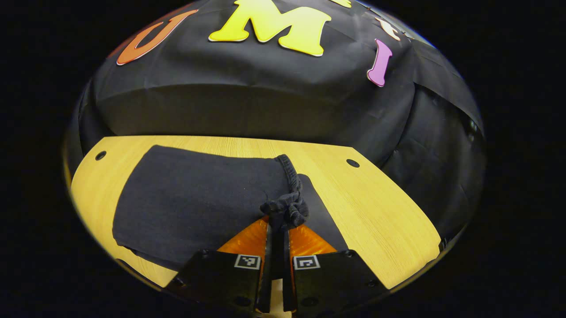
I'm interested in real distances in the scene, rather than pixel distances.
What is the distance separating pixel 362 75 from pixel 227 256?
25.08 inches

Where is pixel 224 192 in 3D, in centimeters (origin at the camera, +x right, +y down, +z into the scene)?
(-8.7, 5.1, 19.5)

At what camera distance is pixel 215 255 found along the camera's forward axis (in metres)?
0.063

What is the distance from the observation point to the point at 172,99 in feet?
0.879

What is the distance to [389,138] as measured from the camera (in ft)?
2.133

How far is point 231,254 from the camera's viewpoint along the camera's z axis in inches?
2.68

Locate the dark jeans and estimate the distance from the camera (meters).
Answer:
(194,203), 0.162 meters

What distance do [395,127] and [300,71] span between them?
0.680 metres

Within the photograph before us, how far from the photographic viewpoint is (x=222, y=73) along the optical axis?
0.901ft

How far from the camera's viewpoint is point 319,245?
0.292 ft

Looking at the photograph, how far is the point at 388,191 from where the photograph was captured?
339 millimetres

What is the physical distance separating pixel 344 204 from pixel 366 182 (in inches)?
6.03

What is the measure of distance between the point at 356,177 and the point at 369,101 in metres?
0.388

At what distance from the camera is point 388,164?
75.8cm

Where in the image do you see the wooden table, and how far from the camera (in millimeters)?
[375, 212], 252 millimeters

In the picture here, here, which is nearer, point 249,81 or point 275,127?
point 249,81

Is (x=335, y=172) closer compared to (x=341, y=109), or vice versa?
(x=335, y=172)

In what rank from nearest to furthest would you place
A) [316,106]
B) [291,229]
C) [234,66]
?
[291,229] → [234,66] → [316,106]

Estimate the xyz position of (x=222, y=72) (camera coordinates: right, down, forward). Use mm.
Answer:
(-157, -265, 274)
